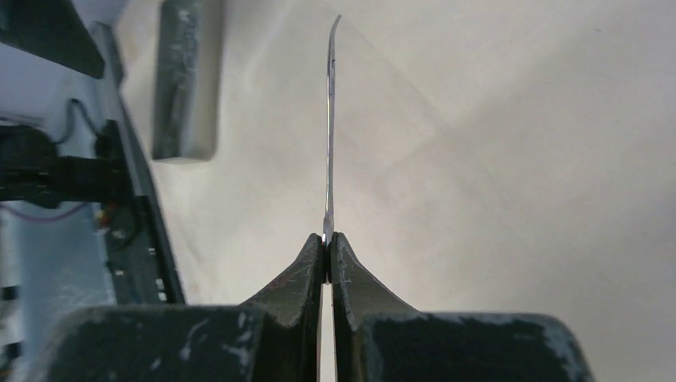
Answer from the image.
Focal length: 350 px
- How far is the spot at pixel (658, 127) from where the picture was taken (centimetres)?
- 17.5 centimetres
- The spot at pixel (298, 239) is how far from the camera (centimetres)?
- 30.4 centimetres
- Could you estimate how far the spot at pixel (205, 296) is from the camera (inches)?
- 14.9 inches
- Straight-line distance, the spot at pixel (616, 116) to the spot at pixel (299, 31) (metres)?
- 0.255 metres
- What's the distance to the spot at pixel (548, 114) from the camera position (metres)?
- 0.203 metres
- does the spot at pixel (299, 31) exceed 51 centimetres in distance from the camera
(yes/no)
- no
